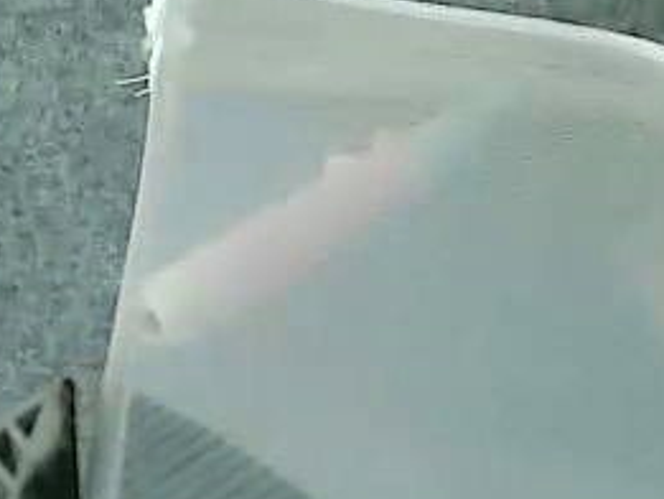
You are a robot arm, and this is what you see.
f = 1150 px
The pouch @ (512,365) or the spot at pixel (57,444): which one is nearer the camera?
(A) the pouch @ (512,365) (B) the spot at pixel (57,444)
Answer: B
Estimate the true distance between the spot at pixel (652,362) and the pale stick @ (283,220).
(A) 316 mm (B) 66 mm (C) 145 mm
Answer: B
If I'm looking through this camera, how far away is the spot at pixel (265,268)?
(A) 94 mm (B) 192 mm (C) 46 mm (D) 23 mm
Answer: B
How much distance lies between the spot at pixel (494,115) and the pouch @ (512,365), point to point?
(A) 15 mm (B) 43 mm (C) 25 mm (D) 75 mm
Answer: B
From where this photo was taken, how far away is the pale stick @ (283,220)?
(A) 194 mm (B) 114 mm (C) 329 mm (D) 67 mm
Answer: A
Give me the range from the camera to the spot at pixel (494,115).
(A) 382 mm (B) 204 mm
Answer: B
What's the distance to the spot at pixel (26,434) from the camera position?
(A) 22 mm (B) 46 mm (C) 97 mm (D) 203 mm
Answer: C
